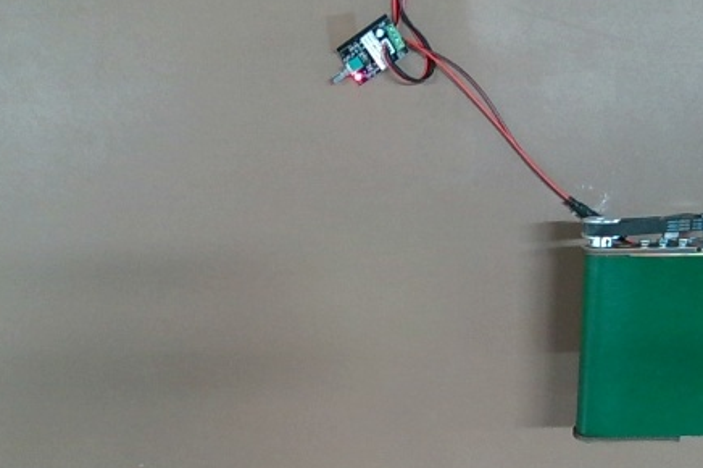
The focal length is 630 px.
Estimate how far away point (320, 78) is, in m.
0.519
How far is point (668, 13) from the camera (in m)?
0.497
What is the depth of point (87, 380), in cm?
58.6
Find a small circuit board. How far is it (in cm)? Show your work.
Pixel: (366, 54)
Edge pixels: (332, 78), (398, 32)
Size in the image = √((398 − 332)² + (78 − 32)²) = 80 px
Real size ≈ 6.4 cm
Distance = focal length × real size ÷ size in the image = 630 × 6.4 ÷ 80 = 50.4 cm
